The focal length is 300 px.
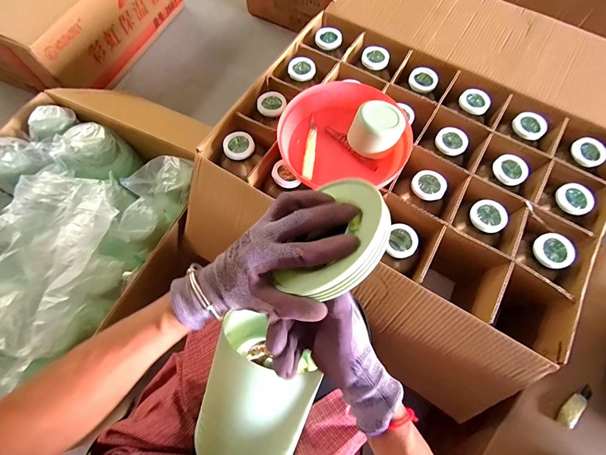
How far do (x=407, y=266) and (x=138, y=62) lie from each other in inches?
49.01

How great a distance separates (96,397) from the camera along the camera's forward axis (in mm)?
271

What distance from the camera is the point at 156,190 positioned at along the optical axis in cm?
68.7

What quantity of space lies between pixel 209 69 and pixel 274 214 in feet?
3.56

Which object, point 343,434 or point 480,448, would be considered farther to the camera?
point 480,448

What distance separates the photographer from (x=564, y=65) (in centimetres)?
64.3

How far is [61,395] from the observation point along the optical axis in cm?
25.8

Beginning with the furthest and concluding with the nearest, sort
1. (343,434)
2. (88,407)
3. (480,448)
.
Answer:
(480,448), (343,434), (88,407)

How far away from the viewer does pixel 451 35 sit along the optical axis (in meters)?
0.67

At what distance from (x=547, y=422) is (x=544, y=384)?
0.06 m

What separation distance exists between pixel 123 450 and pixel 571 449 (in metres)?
0.73

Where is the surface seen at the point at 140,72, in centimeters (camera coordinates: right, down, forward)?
(-60.6, -57.9, 112.1)

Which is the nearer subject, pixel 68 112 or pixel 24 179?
pixel 24 179

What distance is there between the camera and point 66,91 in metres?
0.82

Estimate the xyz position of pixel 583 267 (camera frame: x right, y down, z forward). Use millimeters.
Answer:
(473, 68, 505)

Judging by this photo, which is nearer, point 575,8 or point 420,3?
point 420,3

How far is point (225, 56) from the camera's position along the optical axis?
116.8cm

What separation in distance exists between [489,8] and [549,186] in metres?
0.45

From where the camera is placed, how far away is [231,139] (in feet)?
1.90

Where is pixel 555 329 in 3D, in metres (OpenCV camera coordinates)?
(0.416, 0.168, 0.494)

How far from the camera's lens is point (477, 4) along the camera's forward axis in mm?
702

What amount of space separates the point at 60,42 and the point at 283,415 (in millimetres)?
1183

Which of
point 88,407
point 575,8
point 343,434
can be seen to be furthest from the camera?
point 575,8
